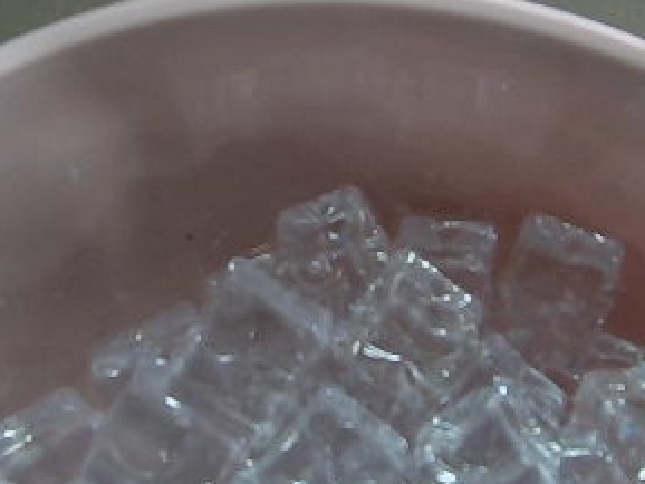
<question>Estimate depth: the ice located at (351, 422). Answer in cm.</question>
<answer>18 centimetres</answer>
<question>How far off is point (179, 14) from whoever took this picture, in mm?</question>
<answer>125 millimetres</answer>
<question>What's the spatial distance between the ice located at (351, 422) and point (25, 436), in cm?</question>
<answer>7 centimetres</answer>
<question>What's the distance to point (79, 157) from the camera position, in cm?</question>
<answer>16 centimetres</answer>
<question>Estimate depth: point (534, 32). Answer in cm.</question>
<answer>12 centimetres</answer>
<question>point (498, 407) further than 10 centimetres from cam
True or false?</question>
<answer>True</answer>
